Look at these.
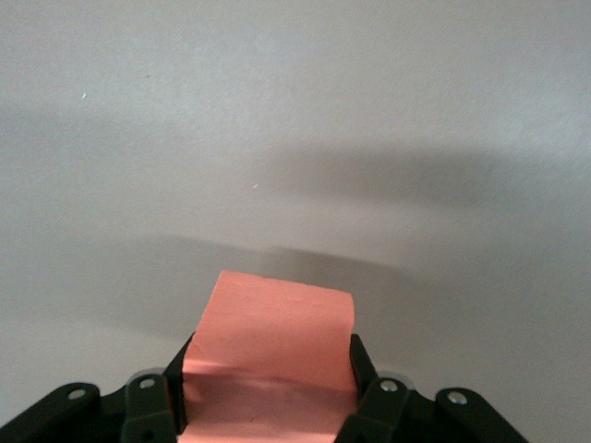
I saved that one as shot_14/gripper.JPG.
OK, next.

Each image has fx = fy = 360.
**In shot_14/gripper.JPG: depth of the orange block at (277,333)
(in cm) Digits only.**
13

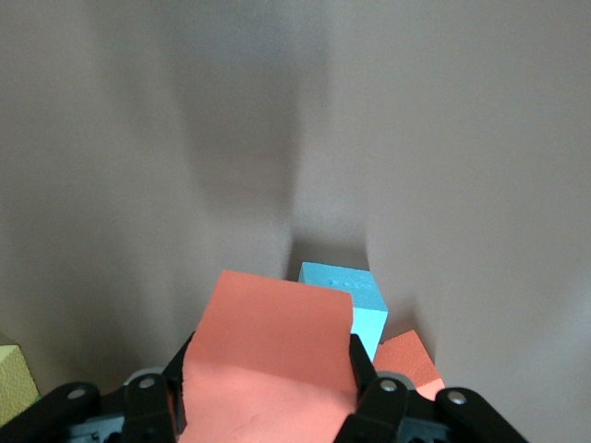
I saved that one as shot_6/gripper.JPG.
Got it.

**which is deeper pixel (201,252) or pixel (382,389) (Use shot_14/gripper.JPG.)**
pixel (201,252)

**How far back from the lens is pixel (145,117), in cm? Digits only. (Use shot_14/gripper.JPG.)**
22

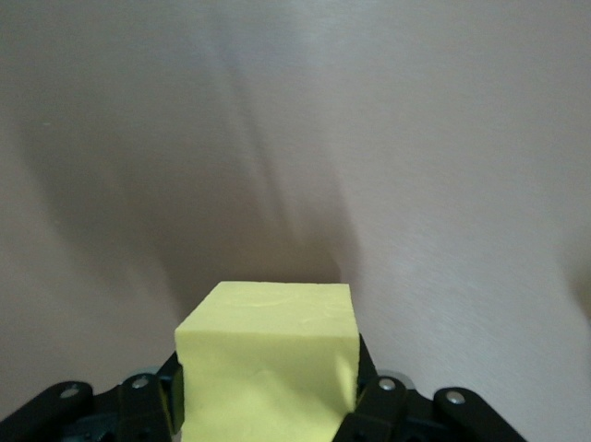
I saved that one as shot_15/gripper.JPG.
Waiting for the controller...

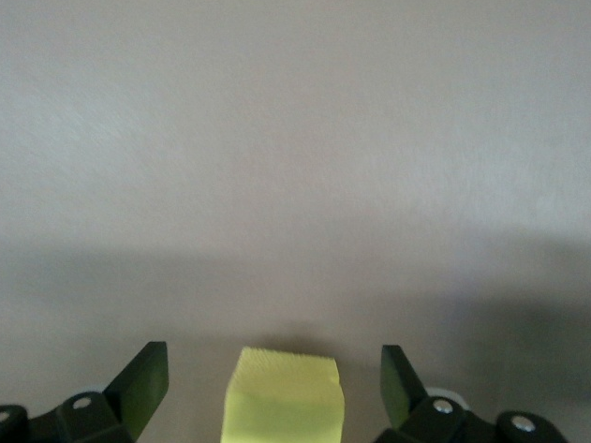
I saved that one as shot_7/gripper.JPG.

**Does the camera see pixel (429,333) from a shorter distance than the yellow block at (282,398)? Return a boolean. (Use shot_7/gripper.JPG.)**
false

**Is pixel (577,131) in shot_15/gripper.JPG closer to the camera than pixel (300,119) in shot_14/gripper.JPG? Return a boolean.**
true

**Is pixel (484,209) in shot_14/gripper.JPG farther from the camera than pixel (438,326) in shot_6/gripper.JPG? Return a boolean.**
false

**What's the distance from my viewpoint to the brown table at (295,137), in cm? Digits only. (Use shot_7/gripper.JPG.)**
23

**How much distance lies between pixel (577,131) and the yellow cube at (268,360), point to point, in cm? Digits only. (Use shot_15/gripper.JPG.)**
17

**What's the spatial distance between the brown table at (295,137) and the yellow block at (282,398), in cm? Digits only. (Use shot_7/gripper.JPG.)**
15

